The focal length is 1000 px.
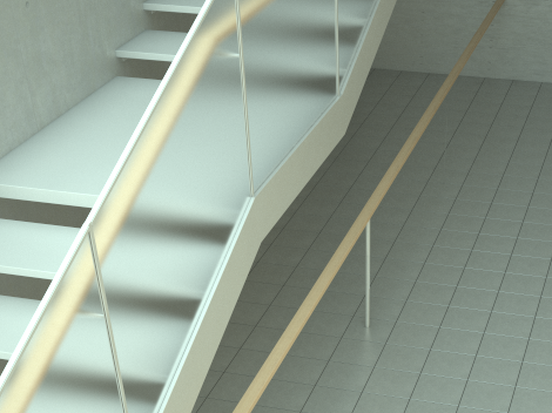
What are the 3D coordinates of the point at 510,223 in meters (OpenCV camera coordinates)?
(1.99, 0.12, 8.87)

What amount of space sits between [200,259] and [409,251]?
407 centimetres

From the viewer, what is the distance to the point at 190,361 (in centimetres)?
454

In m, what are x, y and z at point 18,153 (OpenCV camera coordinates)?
(-1.40, -0.25, 6.05)

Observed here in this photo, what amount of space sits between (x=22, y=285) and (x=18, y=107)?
947 millimetres

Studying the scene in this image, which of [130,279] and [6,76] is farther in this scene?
[6,76]

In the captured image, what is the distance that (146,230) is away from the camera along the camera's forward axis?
162 inches

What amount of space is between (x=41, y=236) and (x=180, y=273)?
4.15 ft

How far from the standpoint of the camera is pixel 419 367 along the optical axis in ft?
22.4

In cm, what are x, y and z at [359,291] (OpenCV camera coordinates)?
(63, 61, 786)

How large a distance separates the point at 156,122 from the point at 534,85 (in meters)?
8.71

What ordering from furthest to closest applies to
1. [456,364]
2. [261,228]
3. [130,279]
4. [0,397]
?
[456,364] > [261,228] > [130,279] > [0,397]

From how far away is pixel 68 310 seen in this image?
3.56 meters

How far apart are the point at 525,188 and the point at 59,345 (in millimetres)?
6773

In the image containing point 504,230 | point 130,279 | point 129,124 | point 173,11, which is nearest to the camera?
point 130,279

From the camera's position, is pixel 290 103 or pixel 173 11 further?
pixel 173 11

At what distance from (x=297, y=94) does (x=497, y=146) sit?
513 cm

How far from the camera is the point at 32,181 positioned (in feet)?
18.6

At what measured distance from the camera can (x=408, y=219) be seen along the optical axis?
9.01 meters

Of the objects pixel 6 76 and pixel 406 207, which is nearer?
pixel 6 76

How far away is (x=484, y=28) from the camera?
10.9 metres

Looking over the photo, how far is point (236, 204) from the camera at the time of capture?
198 inches

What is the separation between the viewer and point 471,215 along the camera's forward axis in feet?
29.7
